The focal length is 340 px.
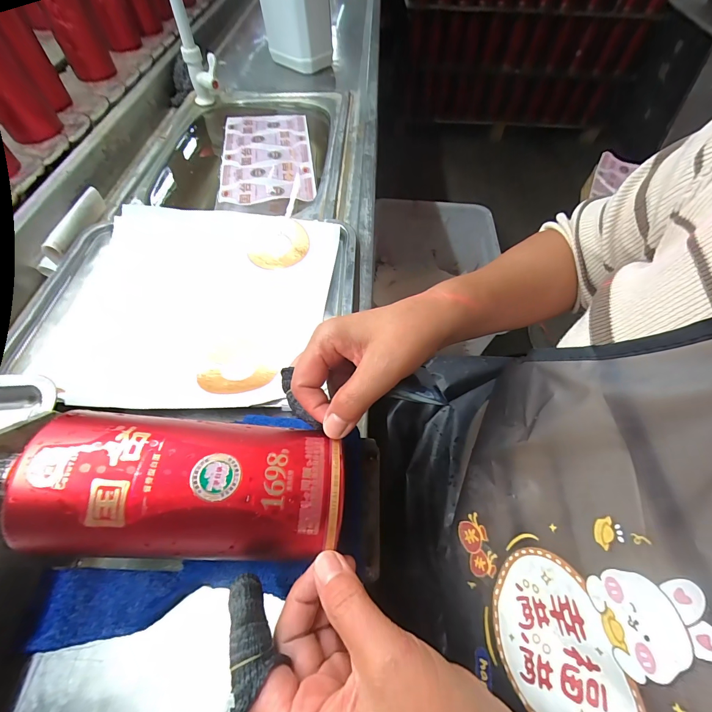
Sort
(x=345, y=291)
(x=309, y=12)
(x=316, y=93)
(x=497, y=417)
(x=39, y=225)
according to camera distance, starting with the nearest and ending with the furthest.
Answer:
(x=497, y=417), (x=345, y=291), (x=39, y=225), (x=316, y=93), (x=309, y=12)

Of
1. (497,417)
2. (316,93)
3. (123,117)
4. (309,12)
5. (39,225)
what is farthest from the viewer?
(309,12)

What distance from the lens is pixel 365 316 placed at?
23.2cm

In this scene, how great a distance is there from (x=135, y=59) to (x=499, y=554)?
121.1 centimetres

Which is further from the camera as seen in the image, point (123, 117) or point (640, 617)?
point (123, 117)

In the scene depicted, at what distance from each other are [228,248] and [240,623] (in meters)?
0.423

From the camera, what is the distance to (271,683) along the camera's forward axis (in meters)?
0.159

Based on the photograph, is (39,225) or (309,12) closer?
(39,225)

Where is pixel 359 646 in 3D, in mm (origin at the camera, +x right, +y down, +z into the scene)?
(2, 133, 156)

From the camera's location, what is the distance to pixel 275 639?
7.21 inches

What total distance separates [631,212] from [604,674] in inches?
11.24

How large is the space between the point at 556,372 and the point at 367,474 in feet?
0.551

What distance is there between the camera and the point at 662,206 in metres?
0.218

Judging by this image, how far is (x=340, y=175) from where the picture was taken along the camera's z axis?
565 mm

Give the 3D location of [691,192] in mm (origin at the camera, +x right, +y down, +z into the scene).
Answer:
(191, -93, 193)

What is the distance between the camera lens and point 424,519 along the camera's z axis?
330mm

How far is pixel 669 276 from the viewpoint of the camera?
0.585 ft

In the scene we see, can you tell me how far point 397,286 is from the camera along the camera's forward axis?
4.118 ft

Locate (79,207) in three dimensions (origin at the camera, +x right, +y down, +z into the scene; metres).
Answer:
(-0.398, -0.213, 0.488)

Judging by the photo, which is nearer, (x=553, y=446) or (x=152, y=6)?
(x=553, y=446)

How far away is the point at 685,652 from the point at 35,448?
12.32 inches

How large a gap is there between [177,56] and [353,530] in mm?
1012

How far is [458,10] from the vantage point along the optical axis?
1267 mm
